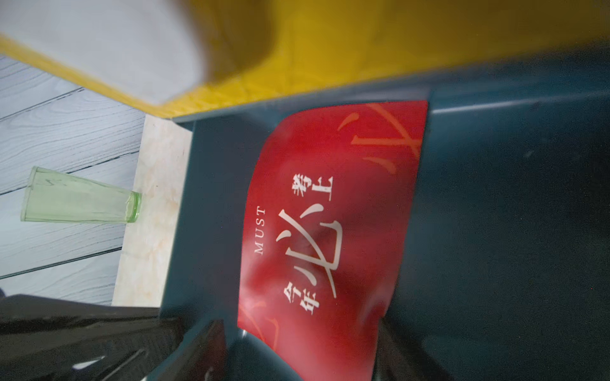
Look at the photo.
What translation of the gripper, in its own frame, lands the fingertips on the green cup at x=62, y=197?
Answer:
left: 37.6 cm, down: 5.9 cm, forward: 23.3 cm
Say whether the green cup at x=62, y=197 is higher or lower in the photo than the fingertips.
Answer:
higher
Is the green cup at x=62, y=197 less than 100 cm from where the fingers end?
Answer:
yes
